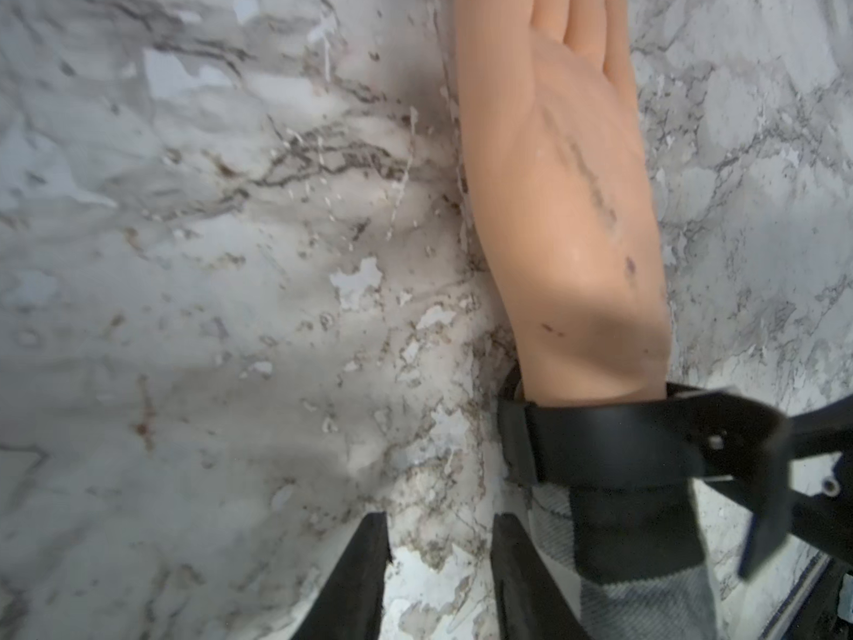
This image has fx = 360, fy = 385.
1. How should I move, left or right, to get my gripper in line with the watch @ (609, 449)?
Pretty sure it's right.
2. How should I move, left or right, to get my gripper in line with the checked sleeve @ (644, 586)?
Pretty sure it's right.
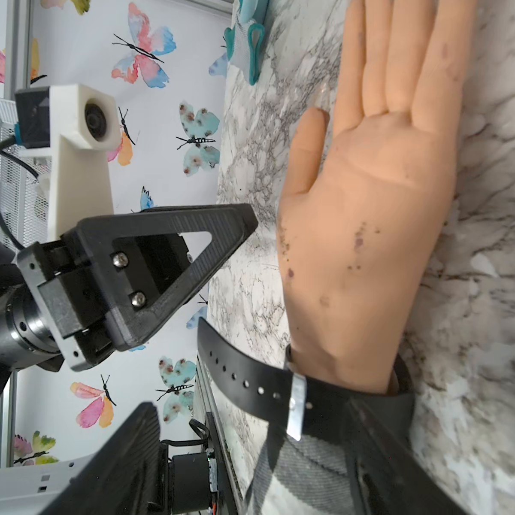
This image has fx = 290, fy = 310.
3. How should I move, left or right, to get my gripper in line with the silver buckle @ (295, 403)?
Pretty sure it's right.
